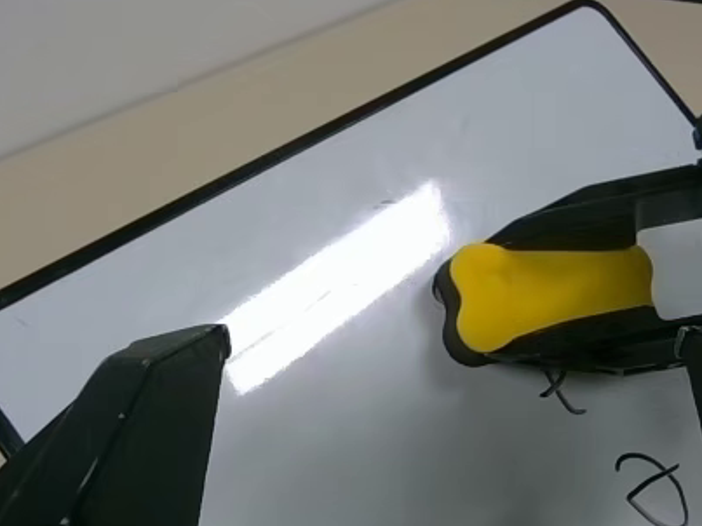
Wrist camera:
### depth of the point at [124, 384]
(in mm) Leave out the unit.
75

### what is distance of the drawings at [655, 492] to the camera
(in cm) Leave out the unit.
21.4

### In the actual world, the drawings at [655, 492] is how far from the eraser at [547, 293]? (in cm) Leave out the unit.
7.7

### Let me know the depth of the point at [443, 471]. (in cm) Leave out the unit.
19.6

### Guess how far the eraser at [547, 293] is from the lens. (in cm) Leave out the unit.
20.3

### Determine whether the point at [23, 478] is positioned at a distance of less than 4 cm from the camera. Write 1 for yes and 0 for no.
0

